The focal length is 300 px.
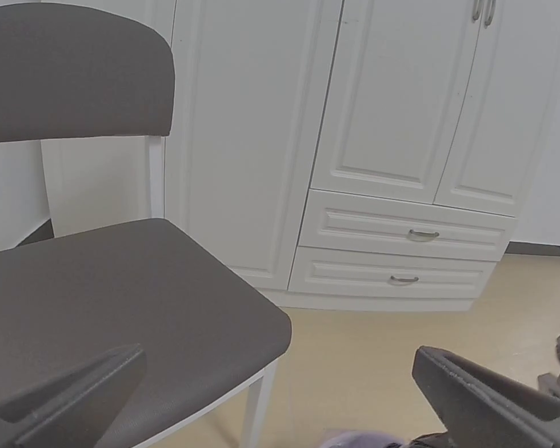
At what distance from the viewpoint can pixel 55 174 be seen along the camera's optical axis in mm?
744

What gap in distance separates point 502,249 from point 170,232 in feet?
3.693

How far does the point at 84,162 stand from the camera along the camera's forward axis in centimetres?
73.6

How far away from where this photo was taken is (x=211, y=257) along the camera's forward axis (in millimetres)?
468

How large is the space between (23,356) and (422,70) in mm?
953

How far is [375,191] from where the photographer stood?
2.723 ft

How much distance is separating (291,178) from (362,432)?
61.0 cm

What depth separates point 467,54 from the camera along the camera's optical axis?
658 mm

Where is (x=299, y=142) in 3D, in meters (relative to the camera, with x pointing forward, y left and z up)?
(0.754, -0.052, 0.214)

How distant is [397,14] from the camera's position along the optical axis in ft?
2.004

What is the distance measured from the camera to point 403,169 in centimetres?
80.5

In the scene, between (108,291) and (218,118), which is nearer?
(108,291)

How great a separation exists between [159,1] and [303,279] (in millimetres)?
892

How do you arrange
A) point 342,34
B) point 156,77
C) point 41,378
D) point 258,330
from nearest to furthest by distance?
1. point 41,378
2. point 258,330
3. point 156,77
4. point 342,34

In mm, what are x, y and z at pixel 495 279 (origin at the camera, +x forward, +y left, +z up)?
(1371, -1156, -309)

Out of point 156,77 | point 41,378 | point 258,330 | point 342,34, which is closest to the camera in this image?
point 41,378

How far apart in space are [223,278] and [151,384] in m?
0.190

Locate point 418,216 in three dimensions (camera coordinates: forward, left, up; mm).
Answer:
(868, -427, 21)

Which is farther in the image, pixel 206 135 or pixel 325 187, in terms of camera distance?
pixel 325 187

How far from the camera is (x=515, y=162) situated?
2.660 feet

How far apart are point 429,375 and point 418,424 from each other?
0.815 metres

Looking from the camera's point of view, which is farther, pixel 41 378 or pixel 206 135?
pixel 206 135

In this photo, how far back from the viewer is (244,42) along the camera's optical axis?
0.631 meters
